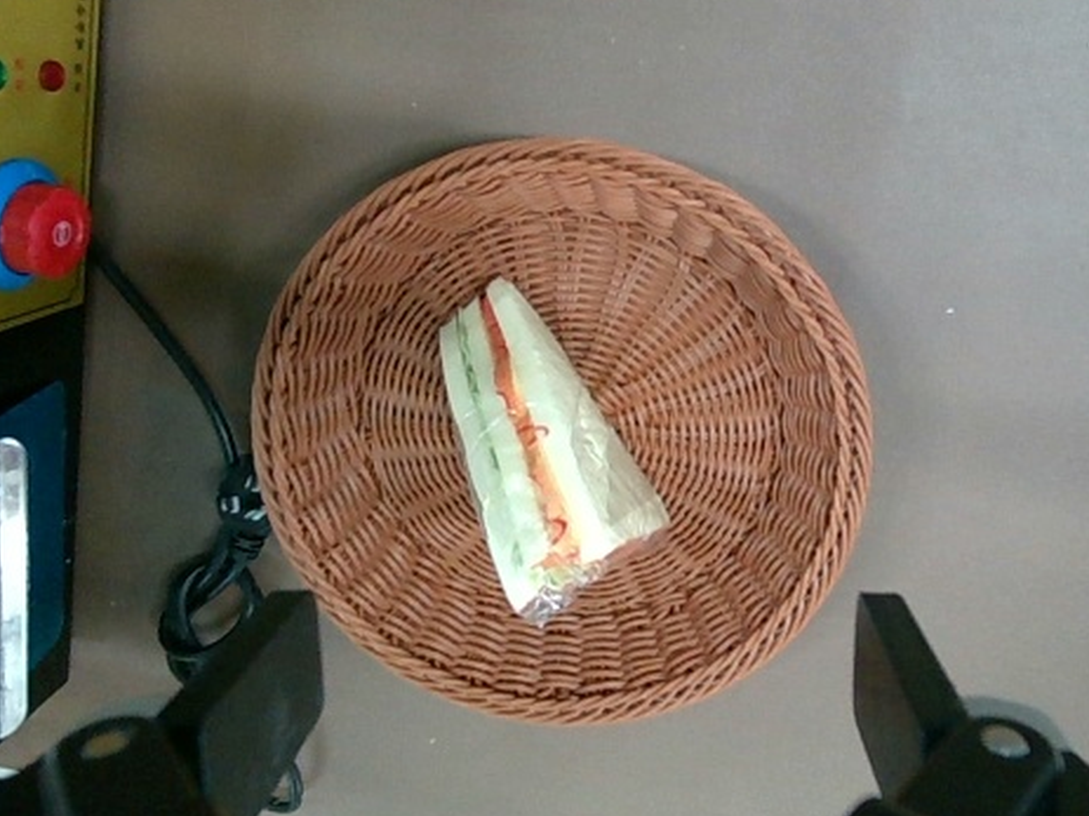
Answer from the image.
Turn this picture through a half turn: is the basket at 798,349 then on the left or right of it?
Left
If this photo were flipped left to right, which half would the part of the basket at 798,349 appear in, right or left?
Left
